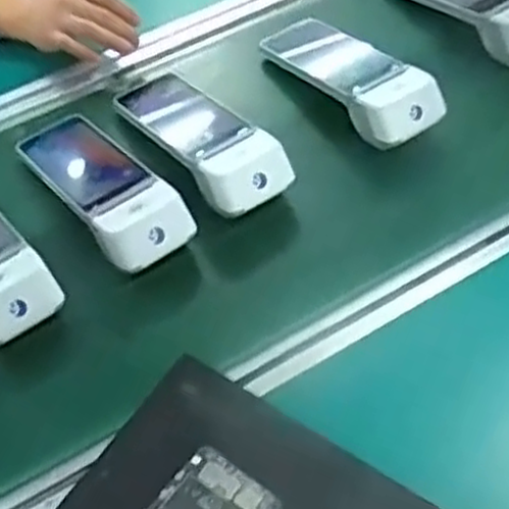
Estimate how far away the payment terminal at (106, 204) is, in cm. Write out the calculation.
Opposite edges: (55, 123), (168, 254)
Actual size ≈ 16.7 cm
Size in pixels = sqrt((168 - 55)^2 + (254 - 123)^2) = 173 px
Focal length ≈ 770 px
Depth = focal length * actual size / size in pixels = 770 * 16.7 / 173 = 74.3 cm
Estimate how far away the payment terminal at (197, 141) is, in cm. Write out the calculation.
Opposite edges: (150, 80), (269, 200)
Actual size ≈ 17.6 cm
Size in pixels = sqrt((269 - 150)^2 + (200 - 80)^2) = 169 px
Depth = focal length * actual size / size in pixels = 770 * 17.6 / 169 = 80.2 cm
